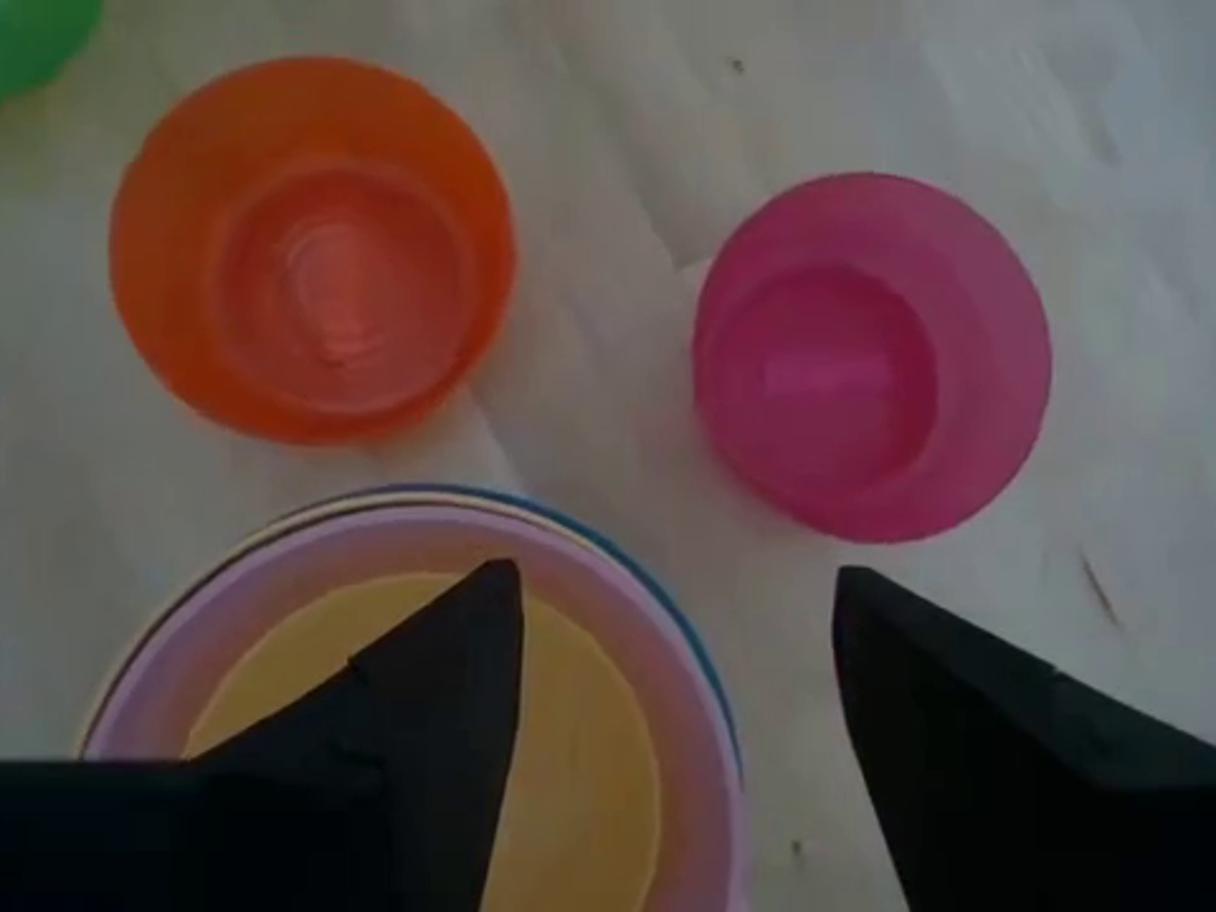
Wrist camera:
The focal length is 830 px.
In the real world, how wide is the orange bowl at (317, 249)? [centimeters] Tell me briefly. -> The orange bowl at (317, 249) has a width of 11.7 centimeters.
